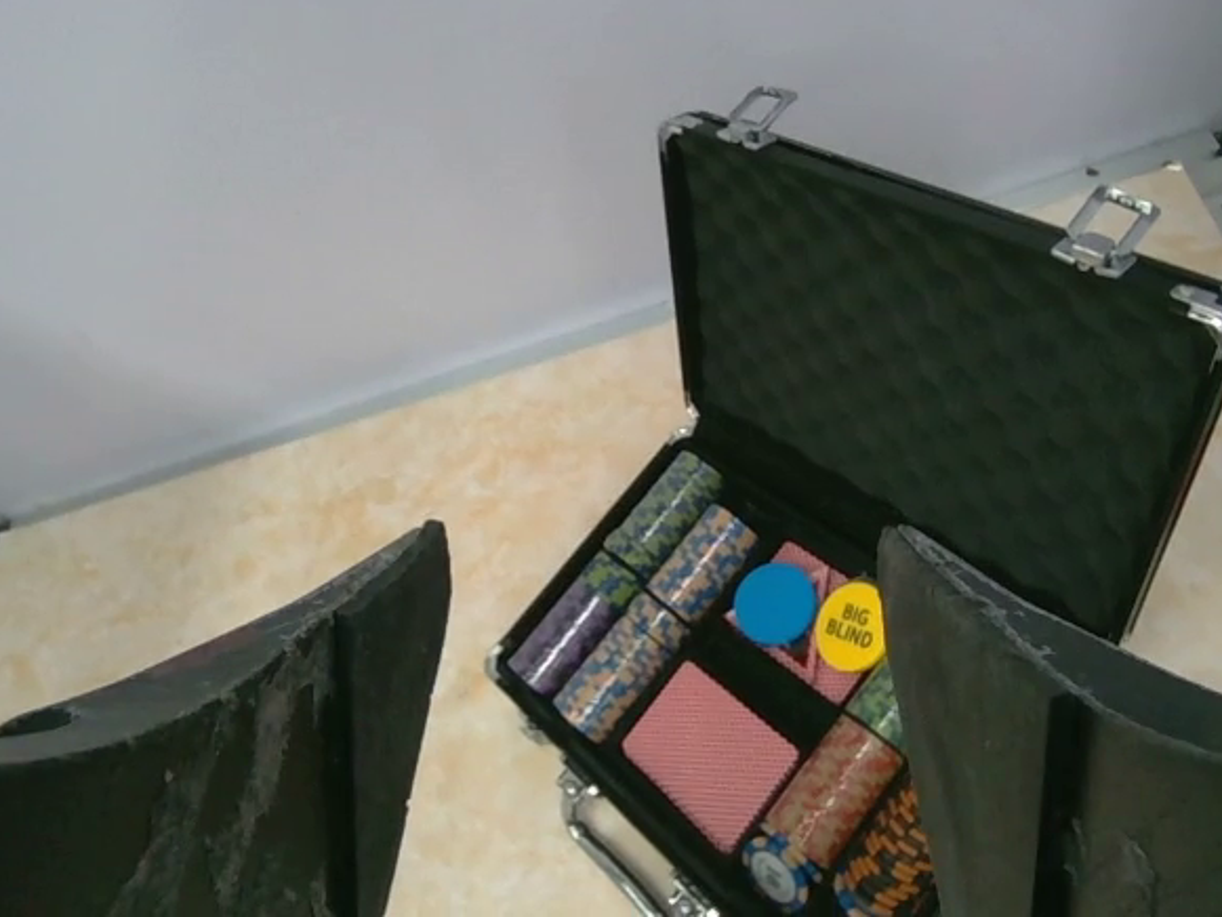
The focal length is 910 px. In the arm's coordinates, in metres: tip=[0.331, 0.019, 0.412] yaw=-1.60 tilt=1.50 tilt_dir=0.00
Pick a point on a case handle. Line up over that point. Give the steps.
Case handle: pixel (608, 859)
Going straight down, the gripper lands at: (960, 895)
Gap right in the image ~ -0.191 m
Gap up in the image ~ 0.028 m
Image right, in the arm's axes = (cos(yaw), sin(yaw)) = (cos(-1.60), sin(-1.60)) = (-0.029, -1.000)
Image up, in the arm's axes = (-sin(yaw), cos(yaw)) = (1.000, -0.029)
Move = gap right * image right + gap up * image up = -0.191 * (-0.029, -1.000) + 0.028 * (1.000, -0.029) = (0.034, 0.190) m
New position = tip + move = (0.331, 0.019) + (0.034, 0.190) = (0.365, 0.209) m
Length of the move = sqrt(0.034**2 + 0.190**2) = 0.193 m
Lined up before the move (within 0.02 m)? 0.193 >= 0.02, so no
